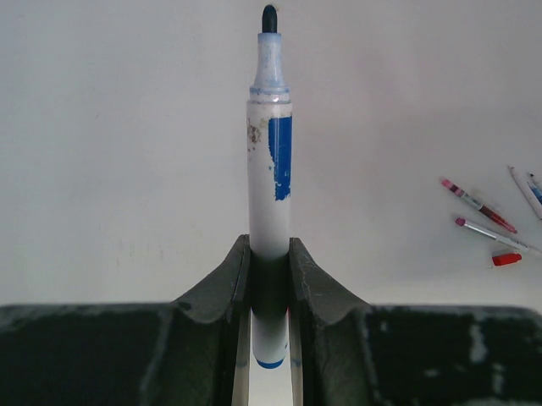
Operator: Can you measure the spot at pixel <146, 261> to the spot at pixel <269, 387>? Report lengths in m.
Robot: 0.20m.
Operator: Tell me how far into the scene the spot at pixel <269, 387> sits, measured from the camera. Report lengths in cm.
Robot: 36cm.
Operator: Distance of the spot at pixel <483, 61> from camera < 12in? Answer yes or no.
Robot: No.
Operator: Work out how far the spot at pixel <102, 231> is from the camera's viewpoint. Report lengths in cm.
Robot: 38cm.
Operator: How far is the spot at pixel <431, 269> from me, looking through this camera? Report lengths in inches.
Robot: 16in.
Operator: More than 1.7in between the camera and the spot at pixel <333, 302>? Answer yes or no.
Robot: Yes.
